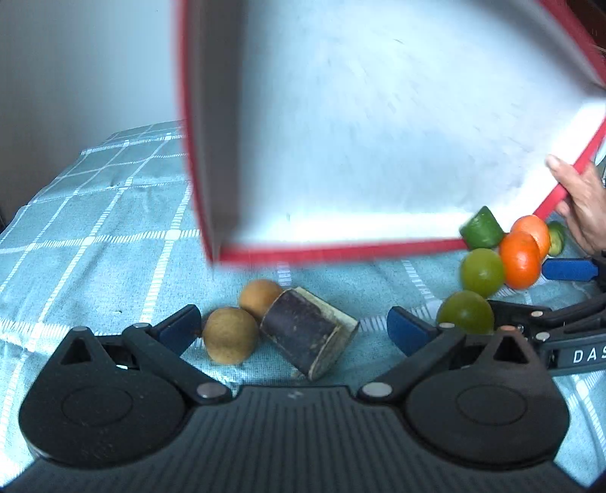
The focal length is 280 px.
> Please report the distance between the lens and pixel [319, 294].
Looks like 0.167 m.
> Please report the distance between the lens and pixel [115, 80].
Looks like 0.567 m.
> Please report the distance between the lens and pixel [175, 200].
Looks like 0.260 m.
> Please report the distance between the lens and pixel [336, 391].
Looks like 0.060 m.
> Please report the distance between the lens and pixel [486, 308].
Looks like 0.117 m.
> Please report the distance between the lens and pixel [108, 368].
Looks like 0.059 m.
